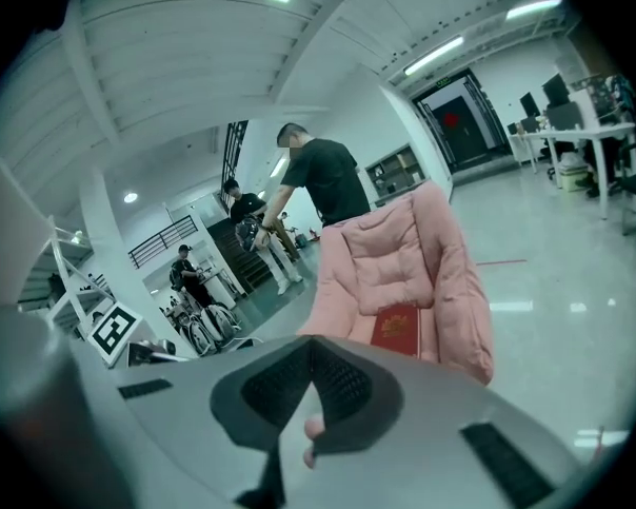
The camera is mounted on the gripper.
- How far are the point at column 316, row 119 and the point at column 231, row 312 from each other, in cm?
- 371 centimetres
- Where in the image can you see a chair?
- column 399, row 255
